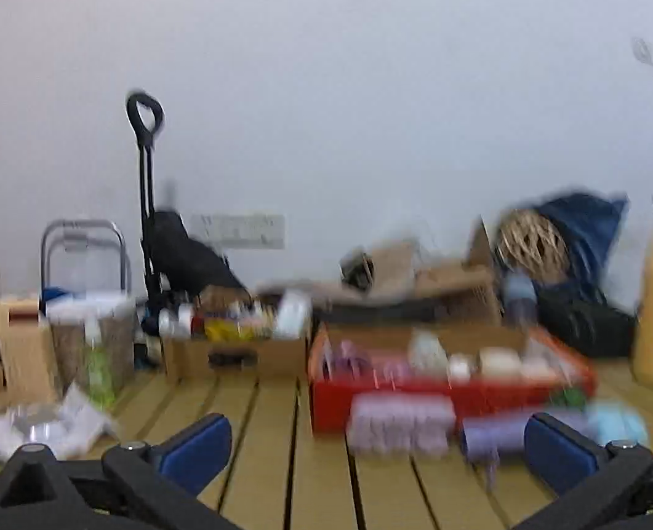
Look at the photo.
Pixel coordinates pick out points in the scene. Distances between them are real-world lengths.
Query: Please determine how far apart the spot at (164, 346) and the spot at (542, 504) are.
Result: 0.526 m
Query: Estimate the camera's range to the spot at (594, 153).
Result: 1.202 m
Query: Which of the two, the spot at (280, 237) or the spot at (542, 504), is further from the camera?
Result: the spot at (280, 237)
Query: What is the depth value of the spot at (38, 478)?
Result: 0.074 m
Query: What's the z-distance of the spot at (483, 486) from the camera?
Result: 0.362 m
